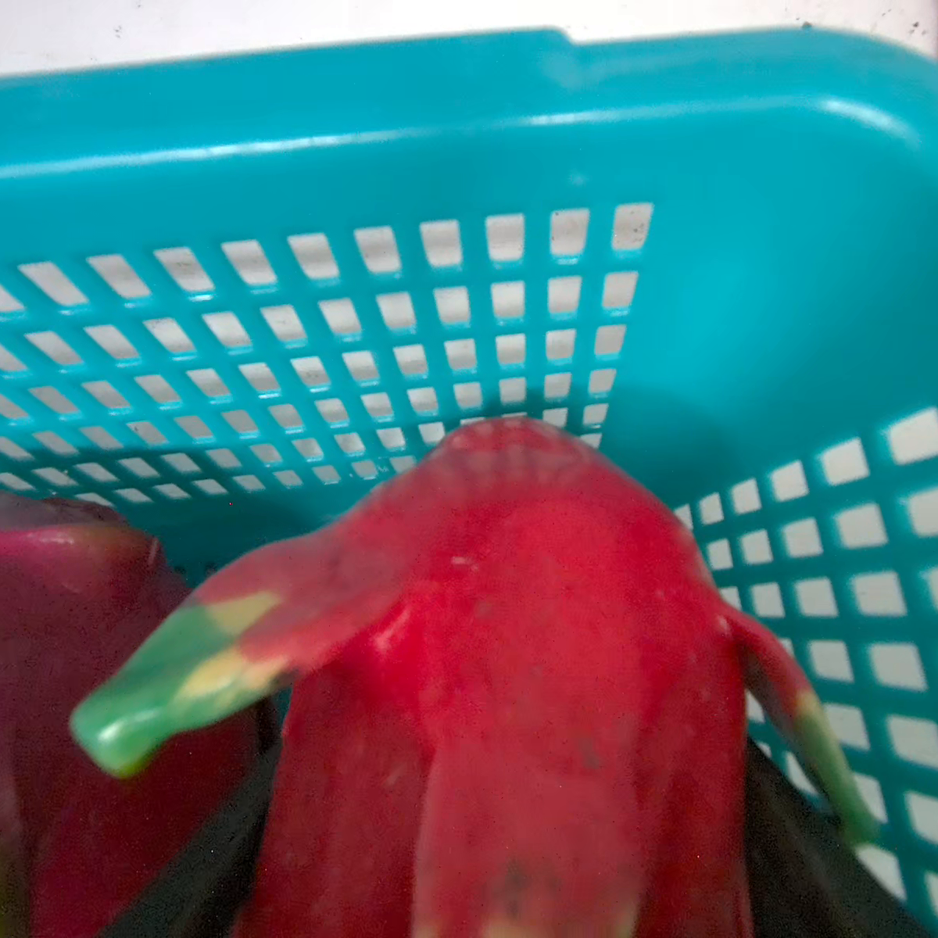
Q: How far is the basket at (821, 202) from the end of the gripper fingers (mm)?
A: 100
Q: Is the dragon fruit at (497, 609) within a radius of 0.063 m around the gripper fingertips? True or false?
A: true
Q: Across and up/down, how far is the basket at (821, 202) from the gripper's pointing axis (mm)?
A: right 47 and up 85
